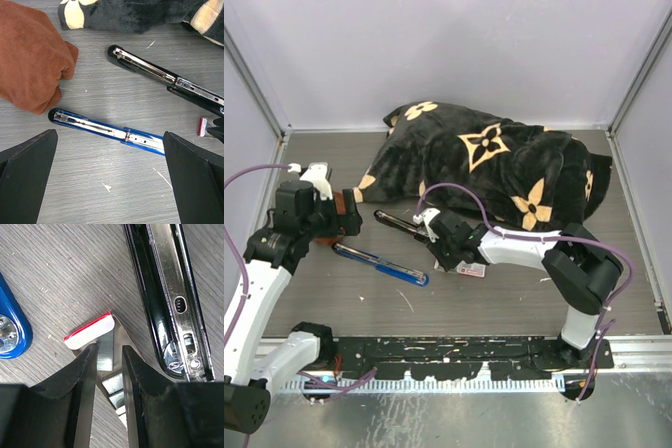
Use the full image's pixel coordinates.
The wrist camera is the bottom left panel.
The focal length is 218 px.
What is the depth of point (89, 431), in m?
0.109
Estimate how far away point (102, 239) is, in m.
0.138
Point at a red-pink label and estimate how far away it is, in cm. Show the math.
Position in the image: (87, 331)
Opposite edges: (66, 345), (113, 319)
Span in pixels = √((113 − 66)² + (345 − 319)²) = 54 px
True span ≈ 3.8 cm
Depth = focal length × true span / span in pixels = 218 × 3.8 / 54 = 15.3 cm
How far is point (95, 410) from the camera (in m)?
0.175
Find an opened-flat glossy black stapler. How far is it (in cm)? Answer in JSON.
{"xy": [165, 271], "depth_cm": 11.6}
